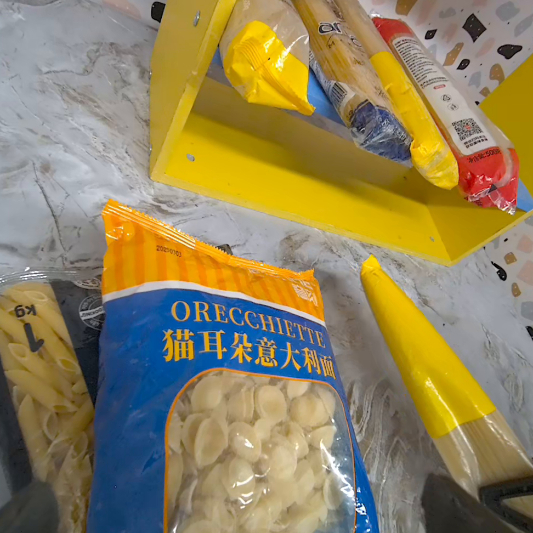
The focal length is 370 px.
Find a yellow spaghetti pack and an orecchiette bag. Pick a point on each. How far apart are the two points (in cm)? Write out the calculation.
Yellow spaghetti pack: pixel (265, 50), depth ≈ 25.4 cm
Orecchiette bag: pixel (232, 512), depth ≈ 18.1 cm
Gap across the image ≈ 25.7 cm
Depth gap = 25.4 - 18.1 = 7.3 cm
Total distance = sqrt(gap across the image^2 + depth gap^2) = sqrt(25.7^2 + 7.3^2) = 26.7 cm
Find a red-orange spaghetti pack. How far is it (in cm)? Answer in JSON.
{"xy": [487, 160], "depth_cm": 36.6}
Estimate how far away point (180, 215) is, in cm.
38.5
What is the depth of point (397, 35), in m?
0.465
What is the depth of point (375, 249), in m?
0.538
